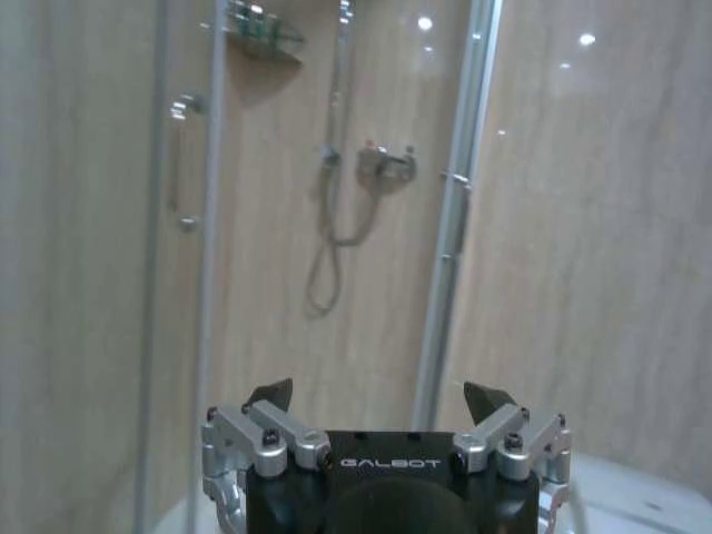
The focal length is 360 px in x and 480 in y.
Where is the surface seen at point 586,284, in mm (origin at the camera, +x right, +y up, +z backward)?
(732, -40, -1175)

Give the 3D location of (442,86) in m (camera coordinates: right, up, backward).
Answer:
(0.274, 0.463, -1.233)

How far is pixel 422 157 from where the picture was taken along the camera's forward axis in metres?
1.263

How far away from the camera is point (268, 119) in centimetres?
136.8

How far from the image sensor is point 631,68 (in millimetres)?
1086

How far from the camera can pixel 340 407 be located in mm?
1389

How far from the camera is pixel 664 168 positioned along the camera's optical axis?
3.593 feet

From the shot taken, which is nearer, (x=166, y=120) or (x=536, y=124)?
(x=166, y=120)

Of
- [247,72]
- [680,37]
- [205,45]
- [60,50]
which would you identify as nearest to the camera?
[205,45]

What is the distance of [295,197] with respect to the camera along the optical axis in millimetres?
1369

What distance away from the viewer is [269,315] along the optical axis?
4.677 ft

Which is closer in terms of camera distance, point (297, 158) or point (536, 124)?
point (536, 124)

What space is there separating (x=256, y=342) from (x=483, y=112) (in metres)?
1.045

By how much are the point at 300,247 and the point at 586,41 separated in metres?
1.060

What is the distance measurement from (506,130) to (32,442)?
4.568 feet

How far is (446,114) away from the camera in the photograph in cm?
122.1

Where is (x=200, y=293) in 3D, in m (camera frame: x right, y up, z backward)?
(-0.283, -0.033, -0.638)

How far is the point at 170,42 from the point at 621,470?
1.438 meters

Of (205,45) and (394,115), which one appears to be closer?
(205,45)

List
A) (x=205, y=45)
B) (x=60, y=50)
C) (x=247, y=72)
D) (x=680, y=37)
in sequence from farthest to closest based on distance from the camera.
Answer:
(x=247, y=72)
(x=680, y=37)
(x=60, y=50)
(x=205, y=45)

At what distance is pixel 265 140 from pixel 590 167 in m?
1.119

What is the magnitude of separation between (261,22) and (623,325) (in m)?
1.399

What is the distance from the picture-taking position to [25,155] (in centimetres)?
69.3
